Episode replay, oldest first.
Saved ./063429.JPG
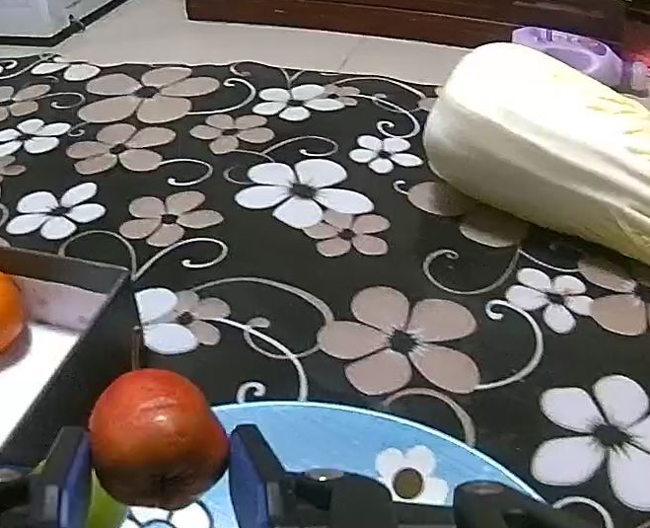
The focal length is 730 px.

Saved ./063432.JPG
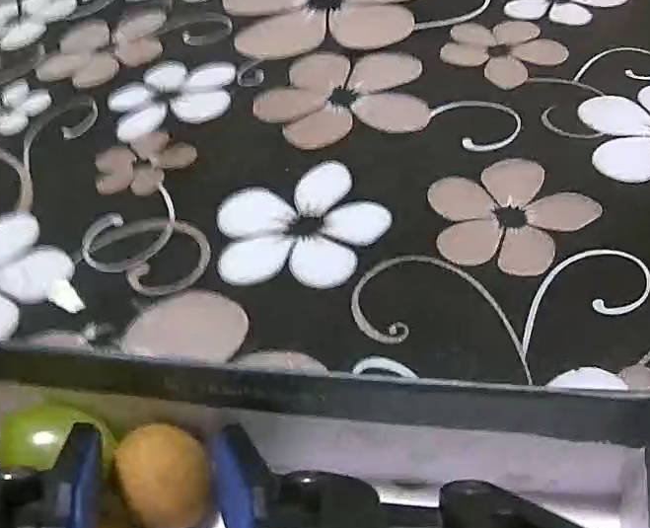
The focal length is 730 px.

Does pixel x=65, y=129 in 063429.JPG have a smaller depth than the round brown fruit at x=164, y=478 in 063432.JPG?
nope
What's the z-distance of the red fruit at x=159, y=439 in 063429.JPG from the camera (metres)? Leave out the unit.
0.133
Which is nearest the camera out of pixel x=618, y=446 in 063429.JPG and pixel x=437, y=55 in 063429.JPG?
pixel x=618, y=446 in 063429.JPG
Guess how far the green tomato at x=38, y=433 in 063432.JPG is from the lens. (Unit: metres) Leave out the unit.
0.163
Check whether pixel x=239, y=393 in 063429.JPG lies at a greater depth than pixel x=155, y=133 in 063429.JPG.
nope
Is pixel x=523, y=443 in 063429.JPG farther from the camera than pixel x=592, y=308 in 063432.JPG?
yep
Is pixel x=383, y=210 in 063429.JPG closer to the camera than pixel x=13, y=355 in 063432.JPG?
nope
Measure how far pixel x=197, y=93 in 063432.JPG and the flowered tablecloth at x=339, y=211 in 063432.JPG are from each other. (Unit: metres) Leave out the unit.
0.104
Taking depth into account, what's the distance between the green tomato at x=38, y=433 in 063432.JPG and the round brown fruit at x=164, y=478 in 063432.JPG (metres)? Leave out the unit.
0.034
